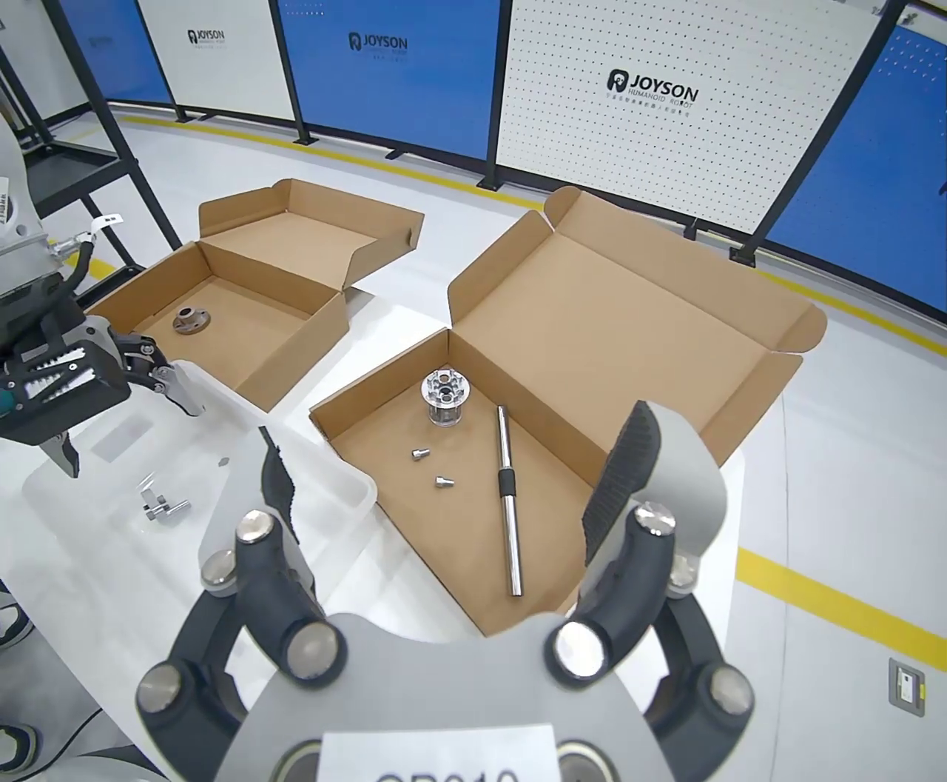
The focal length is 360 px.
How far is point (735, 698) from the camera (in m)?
0.062
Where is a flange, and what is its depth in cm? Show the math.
Pixel: (190, 321)
Edges: (173, 320), (210, 320)
Size in pixels = 210 - 173 = 37 px
Actual size ~ 5.7 cm
Distance from the camera = focal length * actual size / size in pixels = 360 * 5.7 / 37 = 55.5 cm
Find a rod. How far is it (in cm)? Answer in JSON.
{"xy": [507, 500], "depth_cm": 39.1}
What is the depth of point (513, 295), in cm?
46.0
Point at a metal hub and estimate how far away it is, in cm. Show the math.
Pixel: (442, 396)
Edges: (439, 369), (457, 424)
Size in pixels = sqrt((457 - 439)**2 + (424 - 369)**2) = 58 px
Actual size ~ 7.3 cm
Distance from the camera = focal length * actual size / size in pixels = 360 * 7.3 / 58 = 45.3 cm
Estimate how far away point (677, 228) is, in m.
1.551
